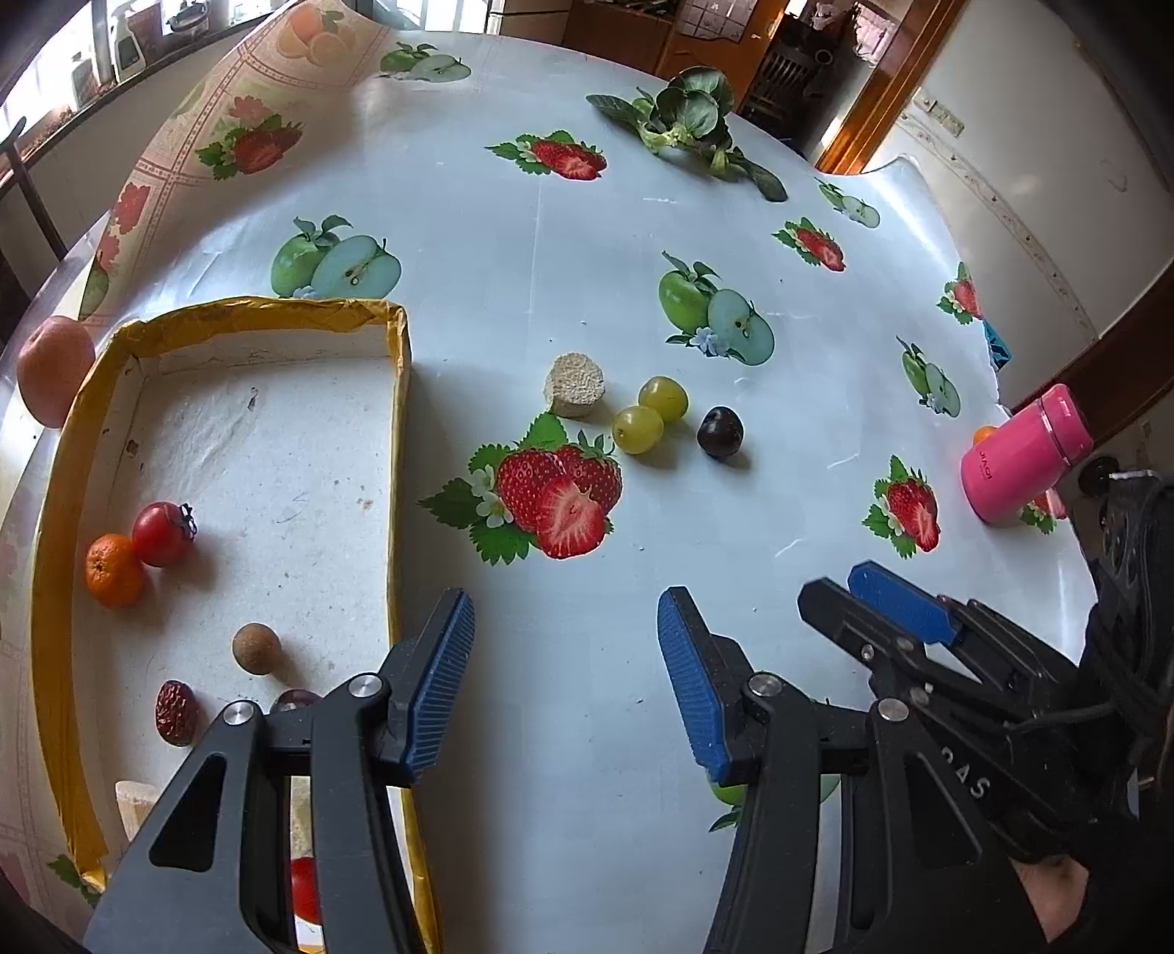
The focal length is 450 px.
Q1. Which of the two, the pale round slice or the brown ball, is physically smaller?
(1) the pale round slice
(2) the brown ball
A1. (2) the brown ball

Q2. If the robot picked up the pale round slice and set it down at the brown ball, would the object move farther from the camera or closer to the camera?
(1) farther
(2) closer
A2. (2) closer

Q3. In terms of distance from the camera, is the brown ball closer or farther than the dark plum?
(1) closer
(2) farther
A3. (1) closer

Q4. In the displayed image, does the brown ball lie down or up relative to the pale round slice?
(1) up
(2) down
A4. (2) down

Q5. To bring the pale round slice to the brown ball, is the motion to the right or to the left in the image?
(1) left
(2) right
A5. (1) left

Q6. Compared with the brown ball, is the dark plum further right or left in the photo?
(1) left
(2) right
A6. (2) right

